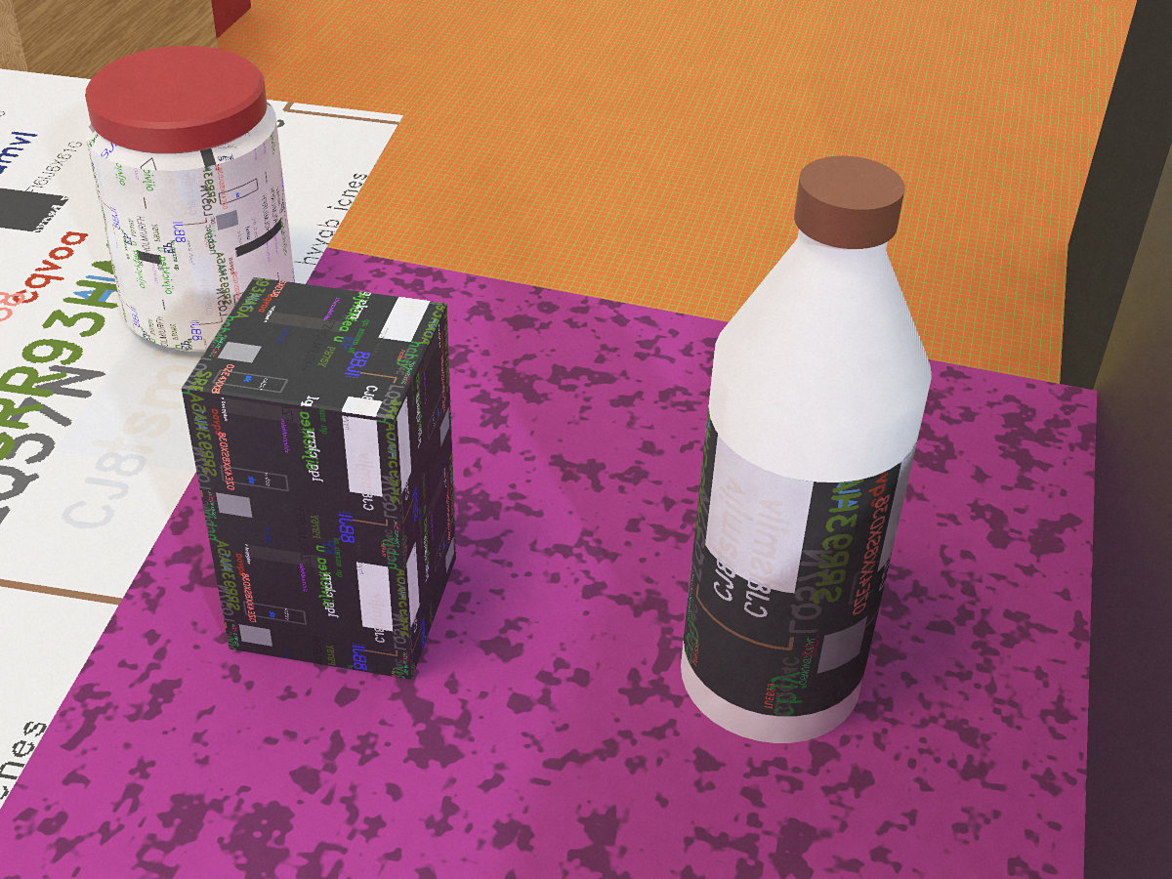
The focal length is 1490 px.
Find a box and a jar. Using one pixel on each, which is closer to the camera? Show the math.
Box: pixel (327, 473), depth ≈ 49.0 cm
Jar: pixel (187, 188), depth ≈ 63.7 cm
Comparison: 49.0 < 63.7
Closer to the camera: box
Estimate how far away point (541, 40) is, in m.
2.57
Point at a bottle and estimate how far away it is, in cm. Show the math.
Position in the image: (805, 467)
Opposite edges: (706, 426), (909, 471)
Span in the image = √((909 − 706)² + (471 − 426)²) = 208 px
Physical span ≈ 6.5 cm
Depth = focal length × physical span ÷ span in the image = 1490 × 6.5 ÷ 208 = 46.6 cm
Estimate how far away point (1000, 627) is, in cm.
58.1
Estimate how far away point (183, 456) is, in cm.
64.3
